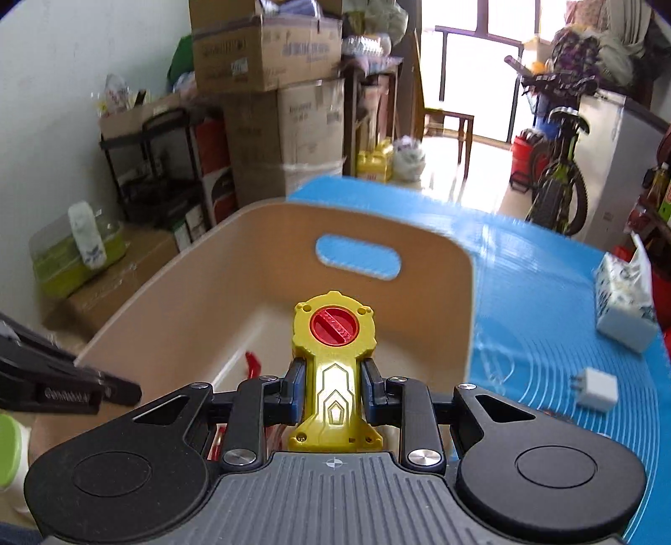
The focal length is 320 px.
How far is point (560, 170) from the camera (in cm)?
74.1
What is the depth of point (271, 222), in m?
0.283
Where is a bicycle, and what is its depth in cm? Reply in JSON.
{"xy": [555, 186], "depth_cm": 57.4}
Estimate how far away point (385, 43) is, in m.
1.222
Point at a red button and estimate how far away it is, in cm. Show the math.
Location: (334, 326)
Edge pixels: (310, 326), (358, 326)
Size in pixels = 358 - 310 = 48 px
Real size ~ 2.0 cm
Depth = focal length * real size / size in pixels = 320 * 2.0 / 48 = 13.3 cm
